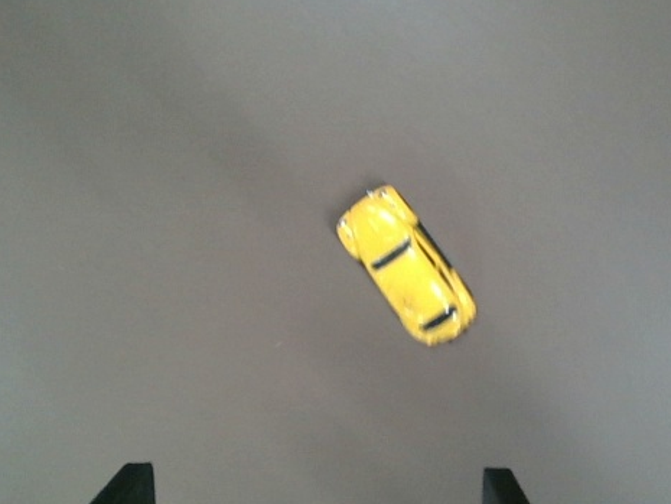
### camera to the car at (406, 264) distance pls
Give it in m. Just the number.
0.334

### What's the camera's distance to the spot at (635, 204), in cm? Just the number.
33.7

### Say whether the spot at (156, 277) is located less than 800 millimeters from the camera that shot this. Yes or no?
Yes.

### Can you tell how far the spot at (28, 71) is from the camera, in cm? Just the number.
38.8

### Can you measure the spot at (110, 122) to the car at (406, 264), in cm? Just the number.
22.1

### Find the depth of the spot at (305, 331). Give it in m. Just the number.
0.387

